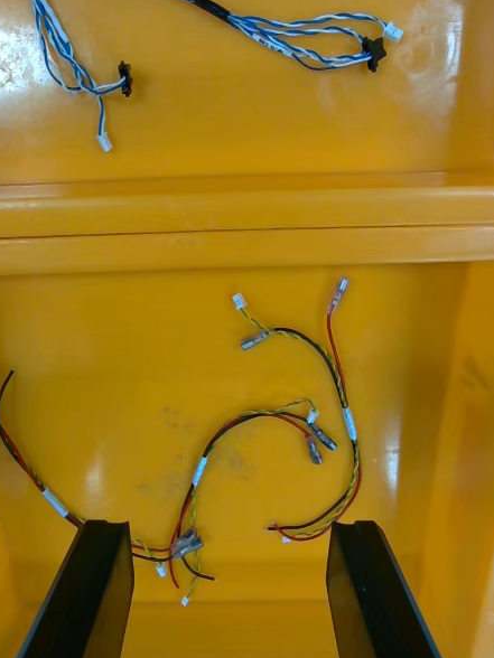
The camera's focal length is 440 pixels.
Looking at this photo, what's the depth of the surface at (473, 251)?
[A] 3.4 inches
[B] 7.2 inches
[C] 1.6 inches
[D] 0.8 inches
B
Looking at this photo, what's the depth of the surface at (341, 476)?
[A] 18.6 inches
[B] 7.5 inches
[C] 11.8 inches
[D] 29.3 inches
C
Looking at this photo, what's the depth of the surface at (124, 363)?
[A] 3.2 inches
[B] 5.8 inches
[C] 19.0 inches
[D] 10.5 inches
D
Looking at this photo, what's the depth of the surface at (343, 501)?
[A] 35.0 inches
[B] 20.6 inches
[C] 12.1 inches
C
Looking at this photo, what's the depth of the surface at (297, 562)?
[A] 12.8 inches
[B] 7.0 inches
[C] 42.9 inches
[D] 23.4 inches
A
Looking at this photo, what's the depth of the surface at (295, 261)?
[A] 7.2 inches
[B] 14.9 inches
A
